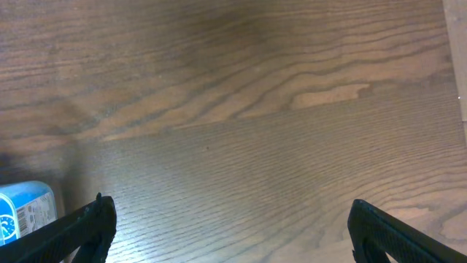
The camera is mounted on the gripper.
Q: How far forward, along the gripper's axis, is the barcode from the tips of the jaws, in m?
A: ~0.075 m
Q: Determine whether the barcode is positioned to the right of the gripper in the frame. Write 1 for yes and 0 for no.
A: 0
